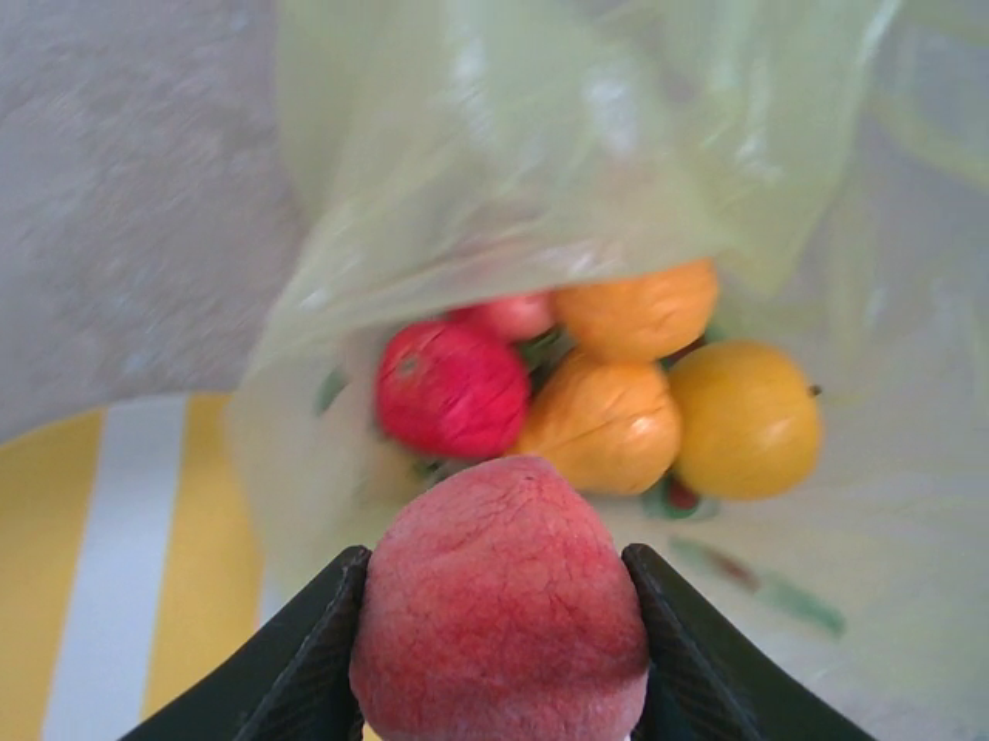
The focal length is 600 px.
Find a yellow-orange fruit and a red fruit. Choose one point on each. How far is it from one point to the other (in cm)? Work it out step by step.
Yellow-orange fruit: pixel (745, 419), depth ≈ 26.5 cm
Red fruit: pixel (452, 388), depth ≈ 23.1 cm
Difference across the image ≈ 12.8 cm
Depth difference = 26.5 − 23.1 = 3.4 cm
Distance = √(difference across the image² + depth difference²) = √(12.8² + 3.4²) = 13.2 cm
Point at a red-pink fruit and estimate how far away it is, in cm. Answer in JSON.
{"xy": [498, 610], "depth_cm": 7.5}
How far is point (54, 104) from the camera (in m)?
0.283
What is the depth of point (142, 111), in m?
0.297
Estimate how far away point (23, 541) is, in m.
0.214
